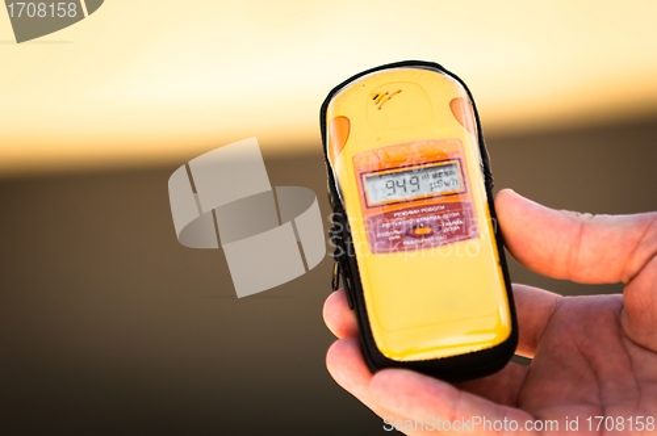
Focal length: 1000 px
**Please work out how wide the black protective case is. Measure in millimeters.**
67 mm or so.

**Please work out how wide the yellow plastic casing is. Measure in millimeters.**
55 mm or so.

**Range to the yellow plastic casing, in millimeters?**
It's 390 mm away.

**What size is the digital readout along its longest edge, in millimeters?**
About 39 mm.

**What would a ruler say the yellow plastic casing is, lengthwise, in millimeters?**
About 116 mm.

